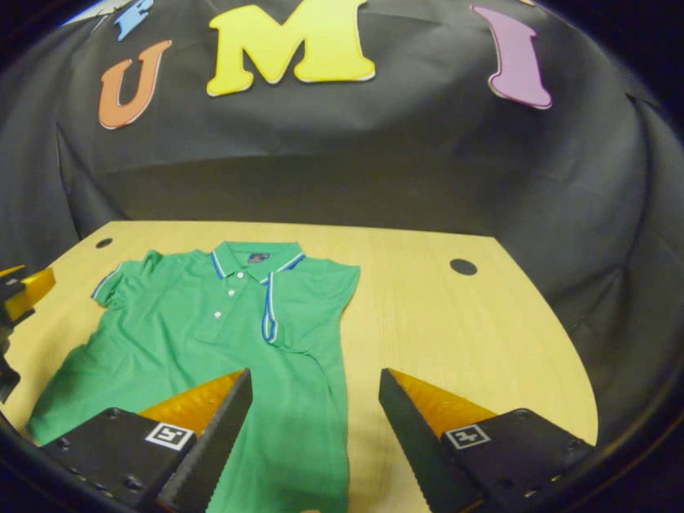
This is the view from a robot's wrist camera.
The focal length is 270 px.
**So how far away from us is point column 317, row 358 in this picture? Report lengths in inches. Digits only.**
10.6

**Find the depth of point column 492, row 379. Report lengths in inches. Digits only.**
9.7

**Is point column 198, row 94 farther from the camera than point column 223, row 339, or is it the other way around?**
point column 198, row 94

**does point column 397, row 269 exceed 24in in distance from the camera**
nope

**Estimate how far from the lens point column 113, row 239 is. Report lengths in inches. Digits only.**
19.3

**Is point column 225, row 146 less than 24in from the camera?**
yep

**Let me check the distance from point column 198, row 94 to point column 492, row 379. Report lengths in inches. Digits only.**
30.1

